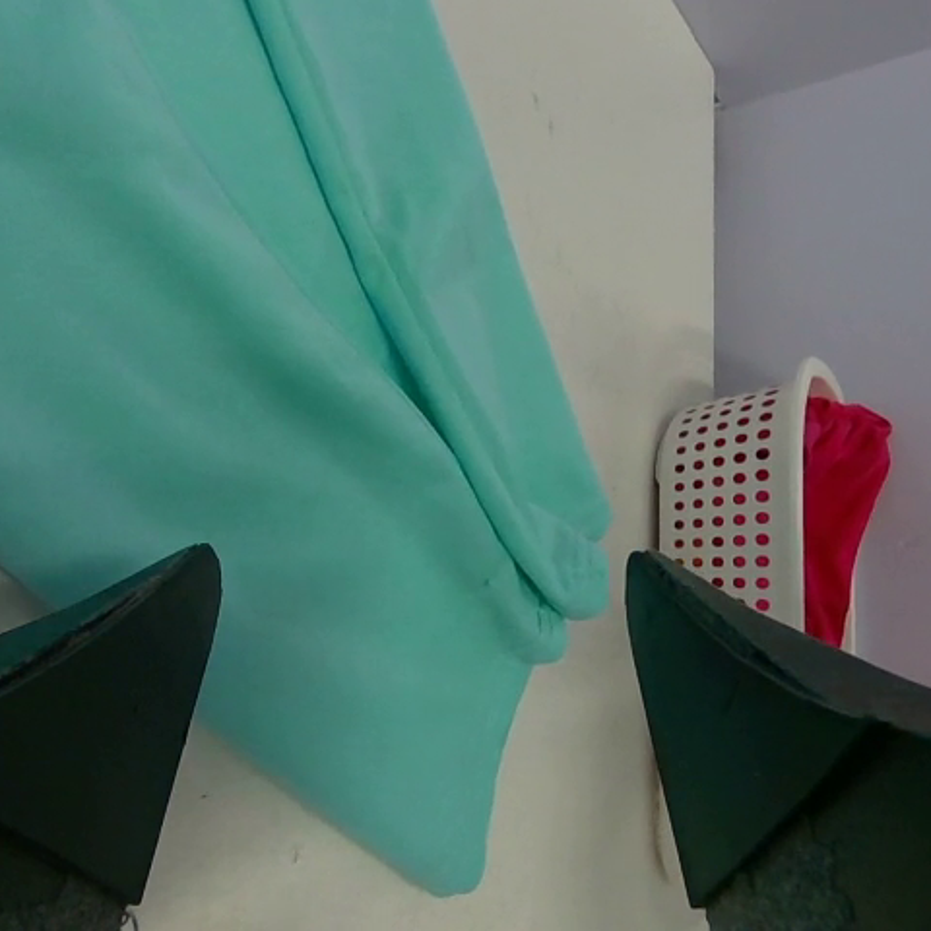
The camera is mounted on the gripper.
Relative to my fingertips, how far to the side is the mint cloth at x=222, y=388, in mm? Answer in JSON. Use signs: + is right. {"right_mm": -58}
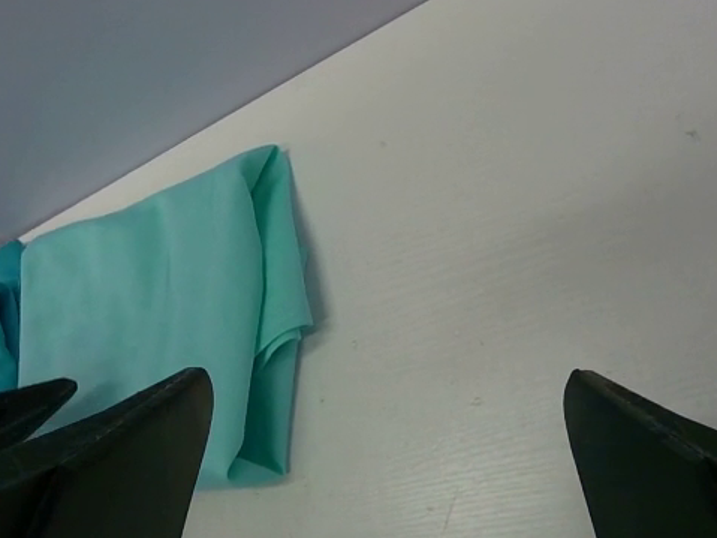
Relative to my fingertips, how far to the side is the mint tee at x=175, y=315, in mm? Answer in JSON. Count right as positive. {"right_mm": -145}
